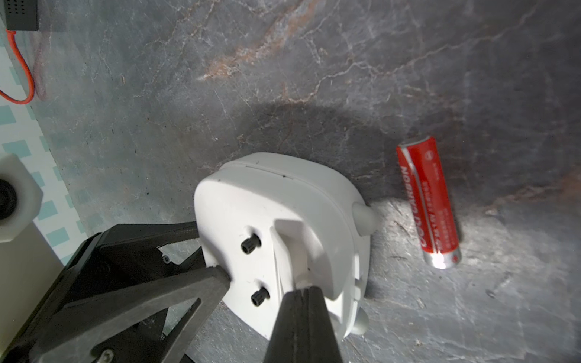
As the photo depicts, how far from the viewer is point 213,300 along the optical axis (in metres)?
0.141

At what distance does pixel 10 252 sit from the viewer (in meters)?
0.129

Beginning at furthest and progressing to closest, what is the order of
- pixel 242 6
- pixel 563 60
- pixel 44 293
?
pixel 44 293
pixel 242 6
pixel 563 60

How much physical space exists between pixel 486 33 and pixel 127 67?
0.241m

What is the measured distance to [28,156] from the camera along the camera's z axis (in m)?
0.488

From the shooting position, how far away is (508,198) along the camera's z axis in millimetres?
85

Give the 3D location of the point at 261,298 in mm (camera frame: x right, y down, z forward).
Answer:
(-14, 53, 126)

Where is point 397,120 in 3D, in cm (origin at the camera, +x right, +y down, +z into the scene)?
(4.3, -2.3, 9.8)

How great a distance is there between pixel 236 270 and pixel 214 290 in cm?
1.6

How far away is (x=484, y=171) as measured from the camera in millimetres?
87

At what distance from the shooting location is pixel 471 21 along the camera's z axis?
0.242ft

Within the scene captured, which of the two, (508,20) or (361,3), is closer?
(508,20)

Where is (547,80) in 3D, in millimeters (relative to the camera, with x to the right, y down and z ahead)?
(76, -28, 69)

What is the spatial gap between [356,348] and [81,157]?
0.426 metres

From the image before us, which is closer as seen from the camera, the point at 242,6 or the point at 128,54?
the point at 242,6

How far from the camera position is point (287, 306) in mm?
85

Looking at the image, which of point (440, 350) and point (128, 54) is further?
point (128, 54)

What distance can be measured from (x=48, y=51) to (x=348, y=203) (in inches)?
15.82

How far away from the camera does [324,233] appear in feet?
0.326

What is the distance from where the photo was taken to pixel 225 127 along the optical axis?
0.532 feet

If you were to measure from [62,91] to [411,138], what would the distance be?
1.362 ft

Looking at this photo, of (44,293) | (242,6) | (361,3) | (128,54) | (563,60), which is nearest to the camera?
(563,60)
